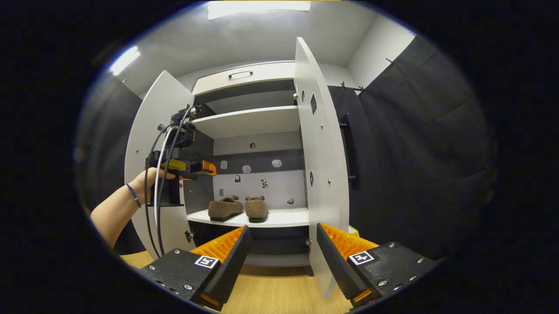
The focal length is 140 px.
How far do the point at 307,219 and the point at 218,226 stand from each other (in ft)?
1.845

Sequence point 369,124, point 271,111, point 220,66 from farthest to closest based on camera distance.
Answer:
1. point 220,66
2. point 369,124
3. point 271,111

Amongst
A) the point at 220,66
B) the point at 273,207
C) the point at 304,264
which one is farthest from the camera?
the point at 220,66

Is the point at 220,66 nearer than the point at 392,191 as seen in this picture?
No

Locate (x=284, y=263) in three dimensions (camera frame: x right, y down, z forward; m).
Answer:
(0.017, 0.436, 0.386)

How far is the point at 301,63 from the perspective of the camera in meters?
0.304

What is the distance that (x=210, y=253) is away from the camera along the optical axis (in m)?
0.079

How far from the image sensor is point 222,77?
57.5 cm

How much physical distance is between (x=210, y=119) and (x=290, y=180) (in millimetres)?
551

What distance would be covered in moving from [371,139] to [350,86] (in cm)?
161.7

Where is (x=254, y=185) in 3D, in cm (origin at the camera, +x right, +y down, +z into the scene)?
(-14.4, 16.2, 77.2)

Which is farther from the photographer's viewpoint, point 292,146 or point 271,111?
point 292,146

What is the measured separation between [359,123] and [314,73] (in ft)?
3.221

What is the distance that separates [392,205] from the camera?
72.3 cm

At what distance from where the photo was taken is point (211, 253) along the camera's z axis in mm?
79

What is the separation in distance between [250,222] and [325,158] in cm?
39.4

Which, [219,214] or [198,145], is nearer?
[219,214]

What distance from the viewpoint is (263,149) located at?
81.0cm

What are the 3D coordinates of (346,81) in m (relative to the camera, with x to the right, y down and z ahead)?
(1.166, -1.581, 1.890)

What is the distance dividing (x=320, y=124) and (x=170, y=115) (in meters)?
0.531

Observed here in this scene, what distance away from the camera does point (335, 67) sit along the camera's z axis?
2.006 meters

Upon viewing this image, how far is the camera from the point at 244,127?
70.8cm

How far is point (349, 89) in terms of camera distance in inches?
43.92
